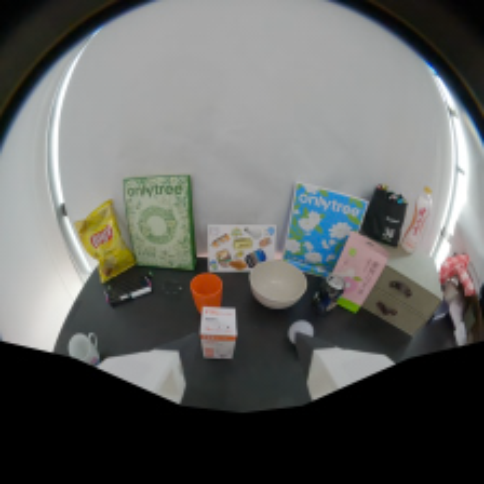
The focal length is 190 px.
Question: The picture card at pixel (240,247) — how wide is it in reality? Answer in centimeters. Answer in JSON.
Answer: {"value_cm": 14.3}

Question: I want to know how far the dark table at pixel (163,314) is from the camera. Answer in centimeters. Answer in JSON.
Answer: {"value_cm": 43.4}

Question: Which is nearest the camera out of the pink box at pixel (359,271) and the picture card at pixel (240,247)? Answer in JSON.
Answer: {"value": "pink box"}

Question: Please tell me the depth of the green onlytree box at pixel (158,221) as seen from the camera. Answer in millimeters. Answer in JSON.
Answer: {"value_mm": 500}

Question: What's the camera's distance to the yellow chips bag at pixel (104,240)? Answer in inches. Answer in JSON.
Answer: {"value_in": 18.5}

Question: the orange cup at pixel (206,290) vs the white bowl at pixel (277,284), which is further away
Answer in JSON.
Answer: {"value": "white bowl"}

